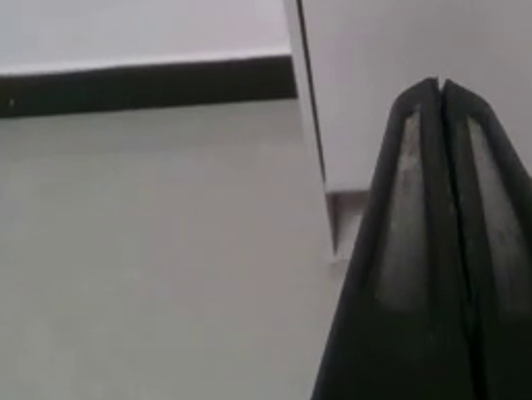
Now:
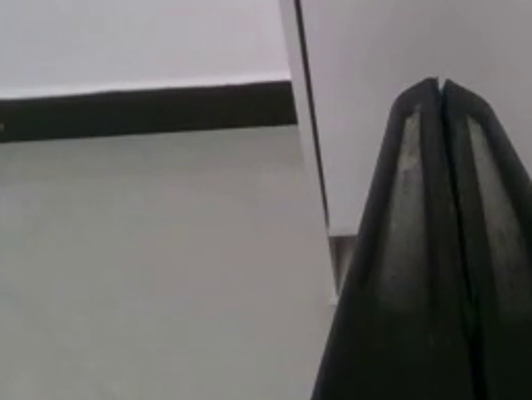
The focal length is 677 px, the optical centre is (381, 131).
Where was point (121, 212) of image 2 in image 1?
[127, 182]
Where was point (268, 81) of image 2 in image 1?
[269, 56]
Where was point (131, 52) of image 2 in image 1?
[136, 28]
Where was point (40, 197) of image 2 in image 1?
[49, 169]
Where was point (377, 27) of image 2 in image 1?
out of view
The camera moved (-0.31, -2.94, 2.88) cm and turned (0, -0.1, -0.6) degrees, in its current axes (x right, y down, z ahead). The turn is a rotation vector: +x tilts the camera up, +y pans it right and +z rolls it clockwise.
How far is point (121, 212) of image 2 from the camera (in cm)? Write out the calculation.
Same point in image 1: (127, 182)
Lens distortion: small
Corrected for the turn = (127, 182) rotated by (0, 0.1, 0.6) degrees = (128, 179)
Disparity in y = 179 - 212 = -33 px
Pixels from centre = 179 - 131 = 48 px
Depth = (focal length × move down - pixels from centre × move ahead) / disparity = (677 × (-2.94) - 48 × 2.88) / (-33) = (-1990.38 - 138.24) / (-33) = -2128.62 / (-33) = 64.5 cm
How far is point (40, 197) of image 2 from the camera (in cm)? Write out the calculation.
Same point in image 1: (49, 169)
Lens distortion: small
Corrected for the turn = (49, 169) rotated by (0, 0.1, 0.6) degrees = (50, 165)
Disparity in y = 165 - 197 = -32 px
Pixels from centre = 165 - 131 = 34 px
Depth = (focal length × move down - pixels from centre × move ahead) / disparity = (677 × (-2.94) - 34 × 2.88) / (-32) = (-1990.38 - 97.92) / (-32) = -2088.3 / (-32) = 65.3 cm
